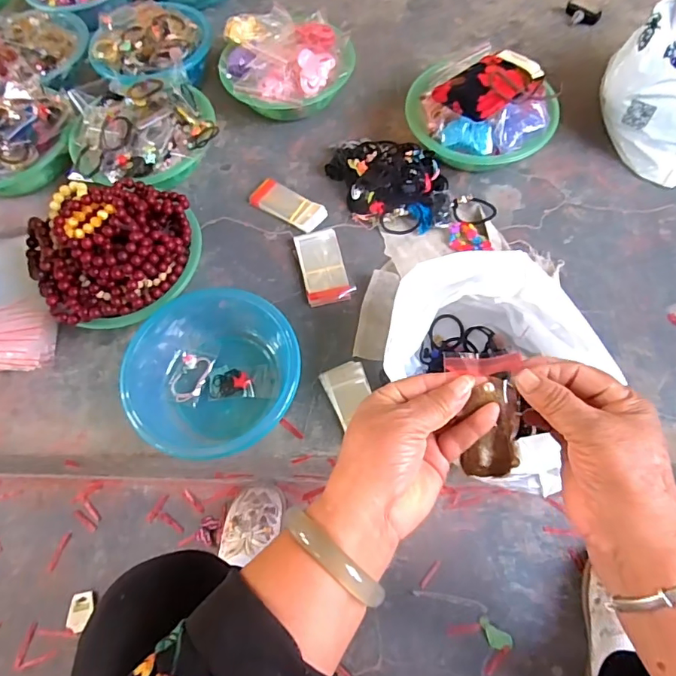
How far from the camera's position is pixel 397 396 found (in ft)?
1.06

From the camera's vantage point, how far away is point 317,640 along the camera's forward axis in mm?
255

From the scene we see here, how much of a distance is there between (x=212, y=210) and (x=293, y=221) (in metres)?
0.15

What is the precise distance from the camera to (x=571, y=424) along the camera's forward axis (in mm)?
285

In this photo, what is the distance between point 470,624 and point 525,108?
77.6 centimetres

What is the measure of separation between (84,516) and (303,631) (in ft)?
2.29

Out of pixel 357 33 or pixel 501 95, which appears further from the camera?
pixel 357 33

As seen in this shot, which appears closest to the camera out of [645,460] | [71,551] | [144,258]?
[645,460]

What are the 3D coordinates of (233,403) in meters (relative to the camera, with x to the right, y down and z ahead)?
(-0.145, 0.091, 0.666)

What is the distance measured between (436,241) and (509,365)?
47.1cm

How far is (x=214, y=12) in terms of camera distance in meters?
1.03

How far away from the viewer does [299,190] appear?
2.690ft

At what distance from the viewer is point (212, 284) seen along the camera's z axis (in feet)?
2.41

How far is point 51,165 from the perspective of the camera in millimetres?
815

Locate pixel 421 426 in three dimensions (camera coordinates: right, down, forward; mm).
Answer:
(52, 55, 299)

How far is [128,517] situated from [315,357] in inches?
16.76

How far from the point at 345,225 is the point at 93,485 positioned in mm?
616

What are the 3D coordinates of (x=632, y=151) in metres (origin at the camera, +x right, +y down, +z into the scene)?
(0.488, -0.309, 0.795)

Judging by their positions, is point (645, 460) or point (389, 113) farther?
point (389, 113)

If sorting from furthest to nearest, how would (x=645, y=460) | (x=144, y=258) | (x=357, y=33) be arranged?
(x=357, y=33)
(x=144, y=258)
(x=645, y=460)

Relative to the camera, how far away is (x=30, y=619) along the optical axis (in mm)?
745

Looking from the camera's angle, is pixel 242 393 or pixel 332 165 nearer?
pixel 242 393

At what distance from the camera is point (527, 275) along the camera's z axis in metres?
0.56
